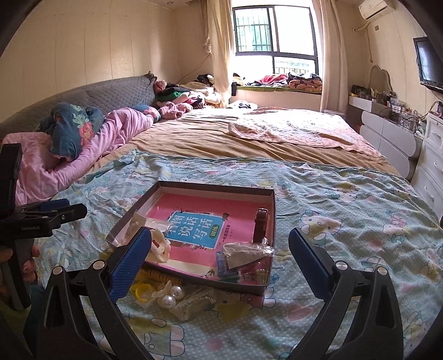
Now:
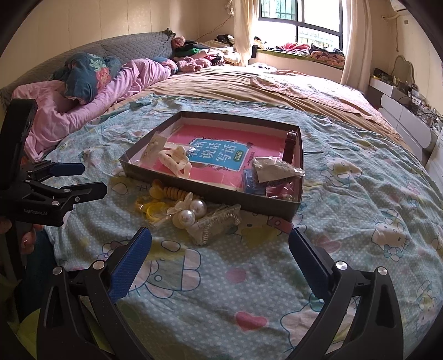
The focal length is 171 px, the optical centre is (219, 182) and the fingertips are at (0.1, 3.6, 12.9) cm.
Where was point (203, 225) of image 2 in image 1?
[183, 307]
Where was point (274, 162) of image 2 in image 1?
[243, 248]
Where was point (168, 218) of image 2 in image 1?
[154, 299]
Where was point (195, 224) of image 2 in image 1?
[176, 306]
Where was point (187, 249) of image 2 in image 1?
[172, 325]
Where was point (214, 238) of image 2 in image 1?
[194, 314]
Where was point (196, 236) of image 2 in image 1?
[178, 315]
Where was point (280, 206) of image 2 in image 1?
[249, 288]
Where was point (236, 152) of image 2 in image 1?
[212, 227]
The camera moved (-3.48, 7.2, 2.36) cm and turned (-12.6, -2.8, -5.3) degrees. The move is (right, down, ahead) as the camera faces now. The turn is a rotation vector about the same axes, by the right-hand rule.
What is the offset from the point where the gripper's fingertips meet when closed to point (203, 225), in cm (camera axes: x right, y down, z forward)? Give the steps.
Match in image 1: (183, 307)
Lens distortion: too large to triangulate
Depth by eye ≈ 19.4 cm
Right of the camera ≈ -1.9 cm
Down from the camera ≈ 5.1 cm
From the fingertips = (right, down, depth) - fingertips = (-1.9, 5.1, 19.4) - (0.1, 3.6, 12.9) = (-2.0, 1.5, 6.5) cm
Would closing now pinch that exact spot? no
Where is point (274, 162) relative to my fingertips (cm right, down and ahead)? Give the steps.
Match in image 1: (243, 248)
Lens distortion: too large to triangulate
Depth by eye ≈ 21.7 cm
Right of the camera ≈ 7.3 cm
Down from the camera ≈ -2.6 cm
From the fingertips = (right, down, depth) - fingertips = (7.3, -2.6, 21.7) - (0.1, 3.6, 12.9) = (7.2, -6.2, 8.8) cm
Would closing now pinch that exact spot? no
